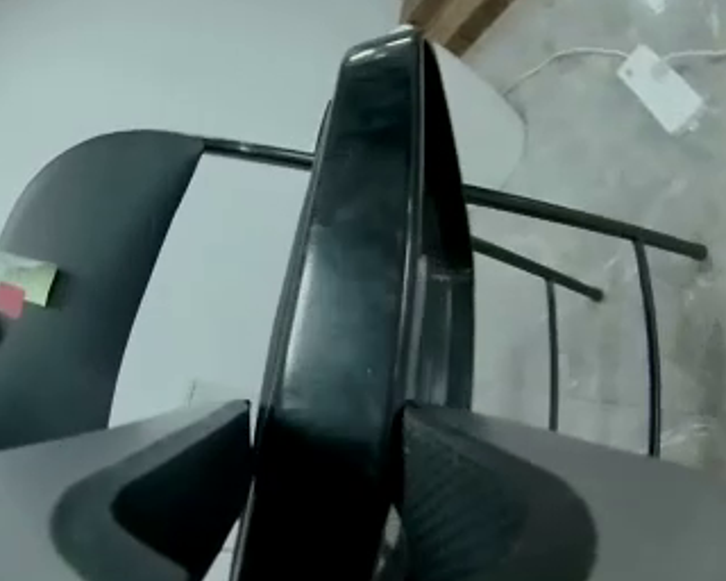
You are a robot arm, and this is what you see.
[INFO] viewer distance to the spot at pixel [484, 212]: 1060 millimeters
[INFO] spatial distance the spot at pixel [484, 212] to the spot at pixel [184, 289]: 1067 millimeters
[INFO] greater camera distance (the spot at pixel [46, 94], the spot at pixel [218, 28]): The spot at pixel [218, 28]
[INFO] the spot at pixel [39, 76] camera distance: 910 millimeters
